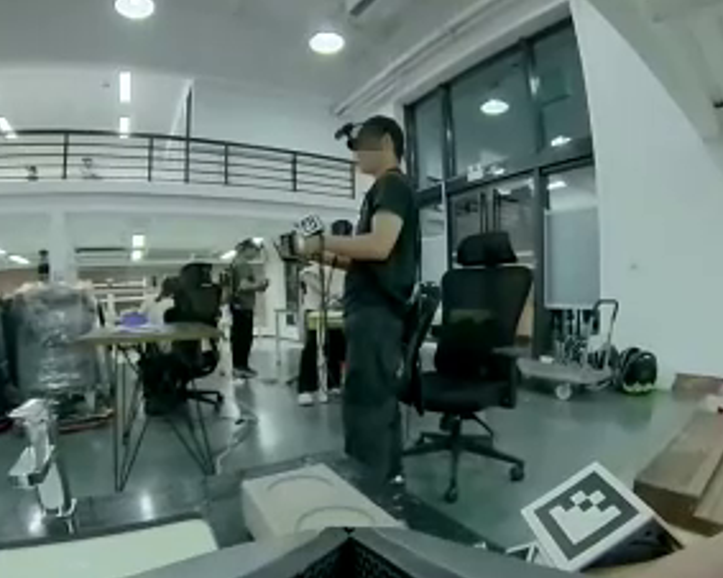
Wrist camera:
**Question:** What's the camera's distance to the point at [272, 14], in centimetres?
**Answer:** 504.9 cm

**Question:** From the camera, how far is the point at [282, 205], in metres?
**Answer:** 6.017 m

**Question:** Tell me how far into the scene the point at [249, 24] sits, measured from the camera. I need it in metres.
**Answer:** 5.145 m

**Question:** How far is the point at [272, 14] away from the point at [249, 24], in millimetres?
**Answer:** 381 mm

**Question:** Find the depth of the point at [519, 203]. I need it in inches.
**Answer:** 191.8 in

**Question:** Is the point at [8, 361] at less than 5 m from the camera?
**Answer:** yes

